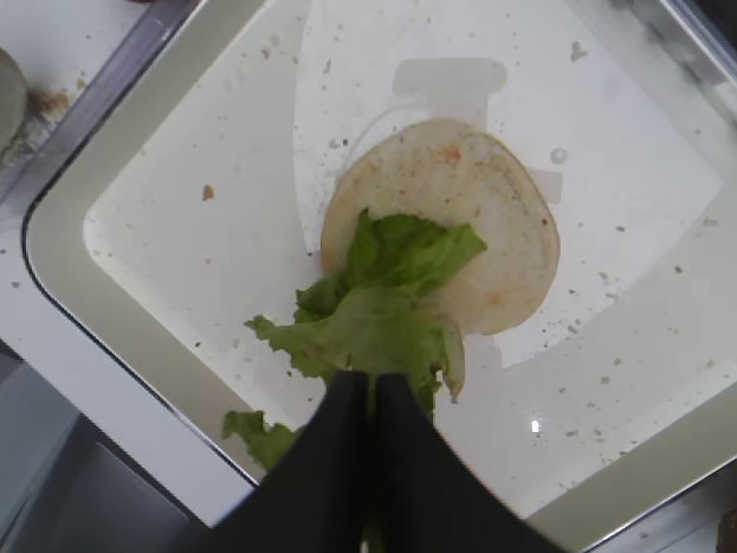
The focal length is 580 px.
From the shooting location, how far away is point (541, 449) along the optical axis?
0.839ft

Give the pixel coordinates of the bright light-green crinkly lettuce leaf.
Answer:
[382,313]

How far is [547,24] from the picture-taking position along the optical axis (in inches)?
8.02

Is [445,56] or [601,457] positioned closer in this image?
[445,56]

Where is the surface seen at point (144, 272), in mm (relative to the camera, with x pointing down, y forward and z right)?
(-2, 257, -99)

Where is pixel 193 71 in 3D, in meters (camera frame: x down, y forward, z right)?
(-0.079, 0.221, -0.067)

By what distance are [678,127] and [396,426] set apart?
0.574 feet

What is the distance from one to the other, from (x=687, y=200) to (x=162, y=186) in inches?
8.15

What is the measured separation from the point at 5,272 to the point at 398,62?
0.202m

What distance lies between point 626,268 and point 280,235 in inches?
5.46

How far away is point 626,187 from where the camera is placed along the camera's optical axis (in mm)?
216

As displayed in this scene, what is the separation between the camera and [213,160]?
0.236 metres

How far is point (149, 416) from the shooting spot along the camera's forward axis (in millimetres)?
284

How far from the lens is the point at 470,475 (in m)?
0.081

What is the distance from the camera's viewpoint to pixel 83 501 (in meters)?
0.498

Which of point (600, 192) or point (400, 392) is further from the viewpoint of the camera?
point (600, 192)

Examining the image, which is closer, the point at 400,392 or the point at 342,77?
the point at 400,392

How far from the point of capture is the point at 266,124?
228 mm
